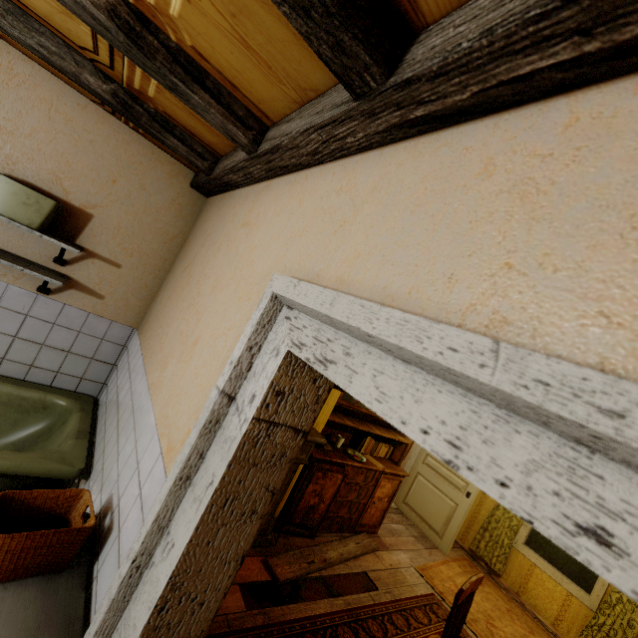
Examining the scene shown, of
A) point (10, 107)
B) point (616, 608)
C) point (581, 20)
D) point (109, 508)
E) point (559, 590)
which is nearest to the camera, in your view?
point (581, 20)

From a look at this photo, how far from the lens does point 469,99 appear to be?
690 mm

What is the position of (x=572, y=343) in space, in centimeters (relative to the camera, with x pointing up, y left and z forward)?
(-3, -34, 43)

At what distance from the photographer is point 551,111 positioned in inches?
23.3

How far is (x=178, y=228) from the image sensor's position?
9.28 feet

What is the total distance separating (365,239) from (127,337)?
2.71 metres

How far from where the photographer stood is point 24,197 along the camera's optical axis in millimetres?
2051

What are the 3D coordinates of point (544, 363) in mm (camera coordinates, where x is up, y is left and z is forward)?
(-54, -276, 390)

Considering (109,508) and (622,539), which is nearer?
(622,539)

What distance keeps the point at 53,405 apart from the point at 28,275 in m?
1.02

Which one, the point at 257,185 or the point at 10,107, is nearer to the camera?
the point at 257,185

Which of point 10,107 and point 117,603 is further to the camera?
point 10,107

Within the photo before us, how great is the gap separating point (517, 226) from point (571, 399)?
32 centimetres

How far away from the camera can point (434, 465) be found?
217 inches

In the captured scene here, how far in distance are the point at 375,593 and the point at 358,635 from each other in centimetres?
68

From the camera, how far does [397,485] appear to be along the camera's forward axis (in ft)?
14.9

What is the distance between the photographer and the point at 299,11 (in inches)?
27.6

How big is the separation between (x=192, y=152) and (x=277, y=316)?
1.63 meters

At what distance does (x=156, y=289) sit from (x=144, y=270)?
19 centimetres

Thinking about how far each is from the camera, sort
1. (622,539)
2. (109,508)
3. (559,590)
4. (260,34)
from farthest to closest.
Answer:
(559,590) → (109,508) → (260,34) → (622,539)

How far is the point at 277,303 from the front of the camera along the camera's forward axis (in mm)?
1026

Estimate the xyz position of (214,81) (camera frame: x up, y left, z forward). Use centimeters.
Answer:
(97, 43, 130)

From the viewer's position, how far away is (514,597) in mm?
4742
